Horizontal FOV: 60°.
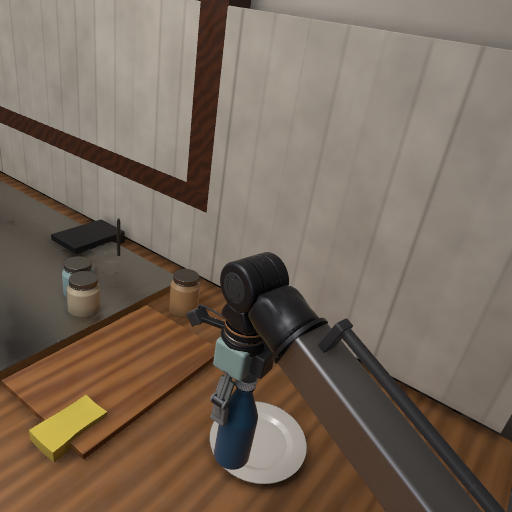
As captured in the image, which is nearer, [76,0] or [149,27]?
[149,27]

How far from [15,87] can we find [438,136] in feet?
5.593

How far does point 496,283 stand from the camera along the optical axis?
1.015 meters

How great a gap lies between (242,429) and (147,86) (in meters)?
1.152

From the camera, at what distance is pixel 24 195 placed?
6.309ft

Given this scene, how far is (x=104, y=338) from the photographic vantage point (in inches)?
47.89

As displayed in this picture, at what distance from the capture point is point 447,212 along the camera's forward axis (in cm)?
102.8

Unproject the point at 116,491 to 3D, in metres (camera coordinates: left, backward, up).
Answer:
(0.271, -0.867, -0.457)

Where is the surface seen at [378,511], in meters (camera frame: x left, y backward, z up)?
(-0.250, -0.911, -0.521)

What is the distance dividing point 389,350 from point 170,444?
628 millimetres

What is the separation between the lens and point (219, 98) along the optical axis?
128.9 cm

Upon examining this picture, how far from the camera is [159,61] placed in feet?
4.505

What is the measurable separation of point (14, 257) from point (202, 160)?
27.98 inches

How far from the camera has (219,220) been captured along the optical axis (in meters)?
1.437

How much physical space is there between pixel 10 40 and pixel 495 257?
1902 millimetres

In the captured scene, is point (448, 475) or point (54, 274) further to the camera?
point (54, 274)

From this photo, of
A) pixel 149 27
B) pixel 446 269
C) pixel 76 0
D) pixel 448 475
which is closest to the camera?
pixel 448 475

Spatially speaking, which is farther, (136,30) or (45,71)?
(45,71)

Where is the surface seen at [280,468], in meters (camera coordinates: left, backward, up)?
(-0.052, -0.949, -0.452)

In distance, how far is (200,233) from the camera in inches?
59.25

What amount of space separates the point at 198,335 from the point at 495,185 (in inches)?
33.95

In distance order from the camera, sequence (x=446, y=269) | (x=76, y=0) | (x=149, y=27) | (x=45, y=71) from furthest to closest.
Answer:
(x=45, y=71) → (x=76, y=0) → (x=149, y=27) → (x=446, y=269)

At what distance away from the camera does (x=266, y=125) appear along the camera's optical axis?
4.030 feet
